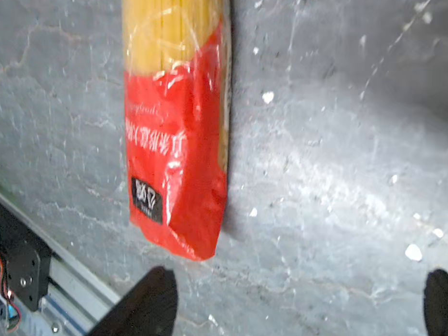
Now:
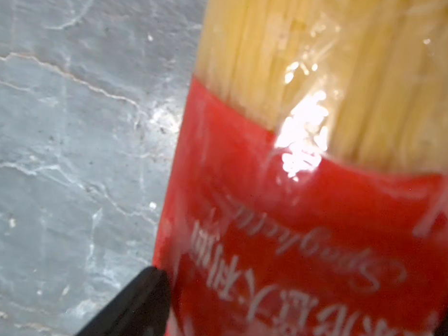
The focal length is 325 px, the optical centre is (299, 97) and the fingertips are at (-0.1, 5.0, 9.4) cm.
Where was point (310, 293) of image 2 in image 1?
[147, 127]
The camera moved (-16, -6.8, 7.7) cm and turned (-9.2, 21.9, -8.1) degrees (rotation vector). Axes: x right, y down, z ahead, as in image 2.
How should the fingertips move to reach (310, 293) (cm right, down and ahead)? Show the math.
In image 1: (147, 127)
Lens distortion: small
Corrected for the turn = (147, 127) rotated by (9.2, -21.9, 8.1) degrees = (-50, 35)
Shift in x = -50 − 310 = -360 px
Pixels from centre = -50 − 299 = -349 px
Depth = (focal length × move right − pixels from centre × move ahead) ÷ shift = (325 × (-16) − (-349) × 7.7) ÷ (-360) = (-5200 − (-2687.3)) ÷ (-360) = -2512.7 ÷ (-360) = 7.0 cm
Right of the camera ≈ 0.2 cm
Down from the camera ≈ 3.9 cm
From the fingertips = (right, down, depth) − fingertips = (0.2, 3.9, 7.0) − (-0.1, 5.0, 9.4) = (0.3, -1.1, -2.4) cm
Between the fingers? no
